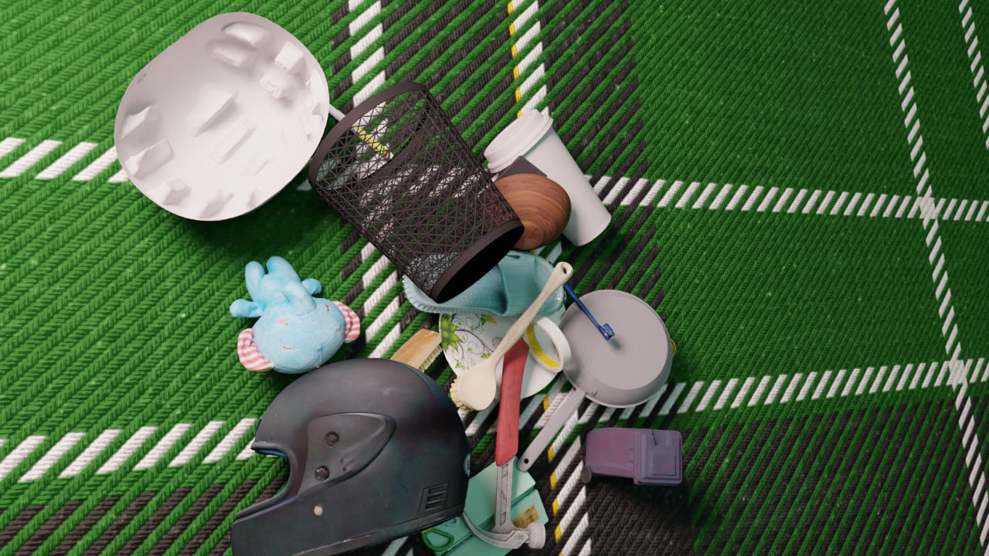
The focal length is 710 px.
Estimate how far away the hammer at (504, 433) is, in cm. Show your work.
Opposite edges: (519, 339), (540, 549)
Physical span parallel to the image plane: about 32.0 cm
Span in pixels = sqrt((540 - 519)^2 + (549 - 339)^2) = 211 px
Distance = focal length * physical span / span in pixels = 710 * 32.0 / 211 = 107.7 cm
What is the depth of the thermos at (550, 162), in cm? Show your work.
Opposite edges: (508, 125), (584, 245)
Physical span parallel to the image plane: about 23.9 cm
Span in pixels = sqrt((584 - 508)^2 + (245 - 125)^2) = 142 px
Distance = focal length * physical span / span in pixels = 710 * 23.9 / 142 = 119.5 cm
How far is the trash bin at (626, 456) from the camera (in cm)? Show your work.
Opposite edges: (585, 454), (682, 458)
Physical span parallel to the image plane: about 15.4 cm
Span in pixels = sqrt((682 - 585)^2 + (458 - 454)^2) = 97 px
Distance = focal length * physical span / span in pixels = 710 * 15.4 / 97 = 112.7 cm
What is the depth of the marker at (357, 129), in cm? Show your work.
Opposite edges: (329, 106), (391, 158)
Physical span parallel to the image plane: about 12.7 cm
Span in pixels = sqrt((391 - 329)^2 + (158 - 106)^2) = 81 px
Distance = focal length * physical span / span in pixels = 710 * 12.7 / 81 = 111.3 cm
